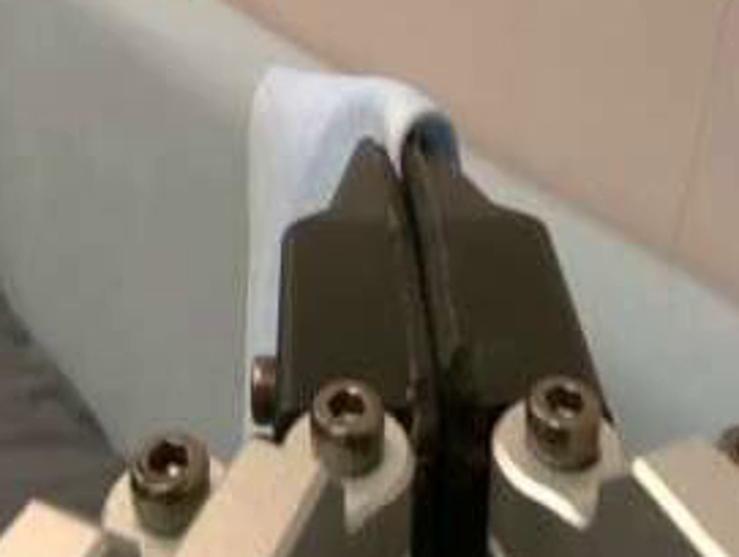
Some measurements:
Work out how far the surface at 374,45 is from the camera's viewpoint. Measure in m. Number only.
0.736

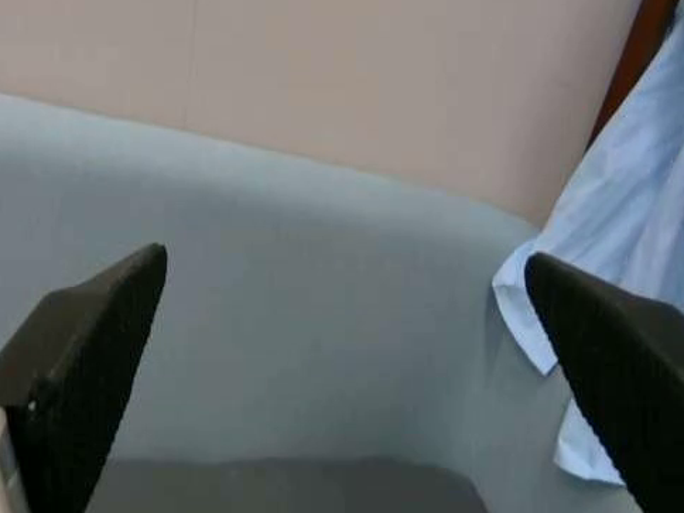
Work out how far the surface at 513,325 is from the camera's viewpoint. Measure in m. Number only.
0.796

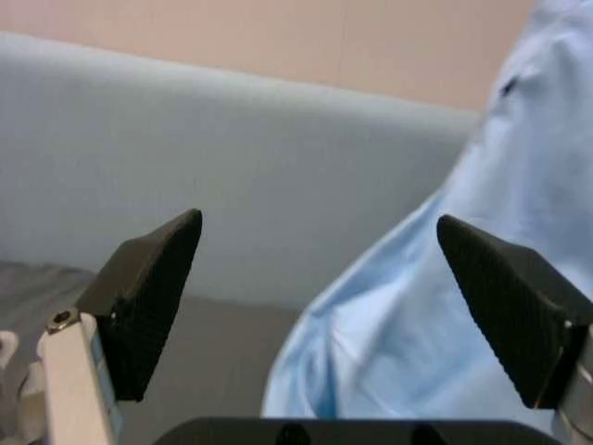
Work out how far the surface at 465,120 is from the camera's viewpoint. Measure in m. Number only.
0.623

